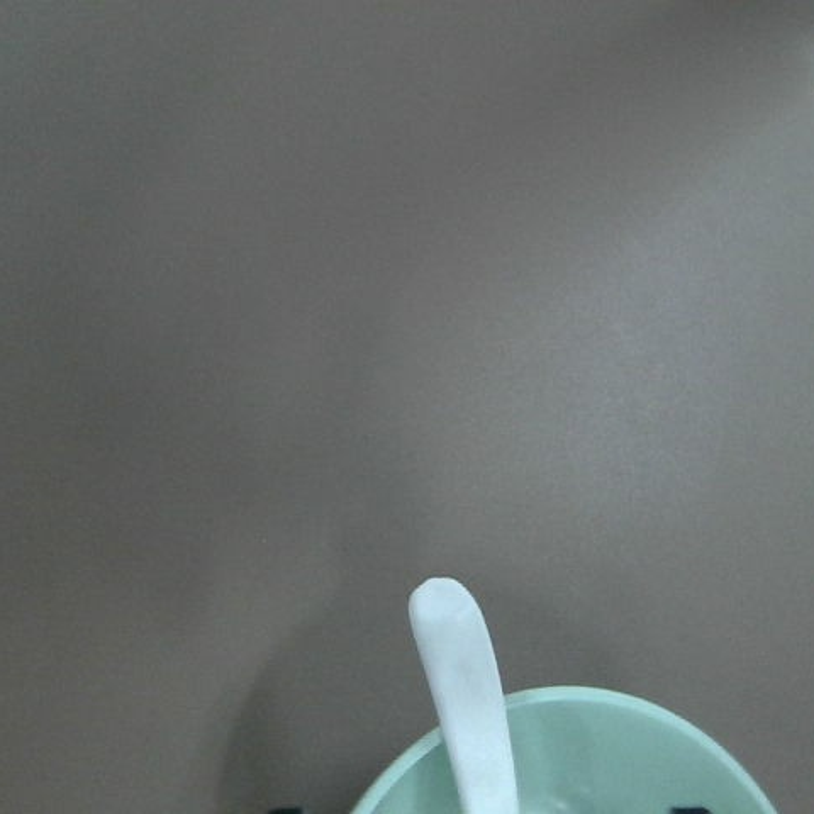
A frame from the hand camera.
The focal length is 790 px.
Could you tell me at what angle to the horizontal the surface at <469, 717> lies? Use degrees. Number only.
25
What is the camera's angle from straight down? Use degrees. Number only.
23
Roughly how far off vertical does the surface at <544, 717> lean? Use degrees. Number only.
24
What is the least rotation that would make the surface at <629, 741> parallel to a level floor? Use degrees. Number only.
65
